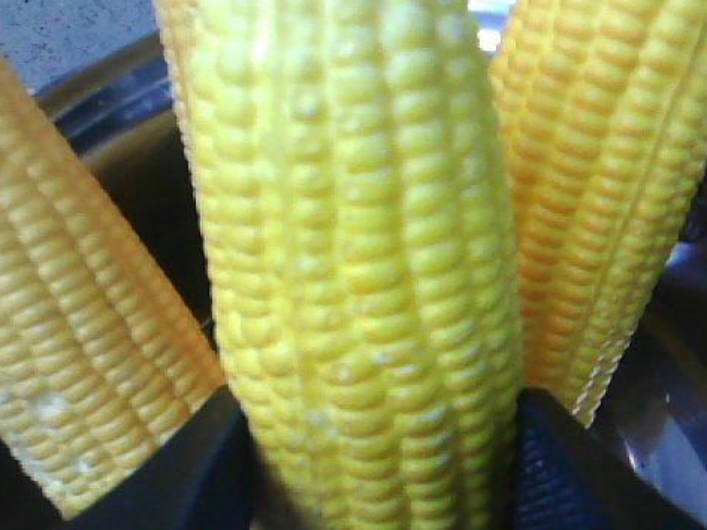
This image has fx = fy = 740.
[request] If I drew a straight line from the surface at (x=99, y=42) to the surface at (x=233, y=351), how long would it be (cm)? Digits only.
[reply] 39.8
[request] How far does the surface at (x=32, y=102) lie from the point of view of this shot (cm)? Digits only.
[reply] 15.8
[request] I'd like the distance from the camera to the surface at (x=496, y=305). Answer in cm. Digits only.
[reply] 10.3
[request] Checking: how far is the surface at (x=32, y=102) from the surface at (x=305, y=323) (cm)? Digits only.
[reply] 9.5
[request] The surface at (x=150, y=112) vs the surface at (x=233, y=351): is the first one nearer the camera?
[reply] Nope
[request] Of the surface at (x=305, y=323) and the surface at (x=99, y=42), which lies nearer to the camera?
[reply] surface at (x=305, y=323)
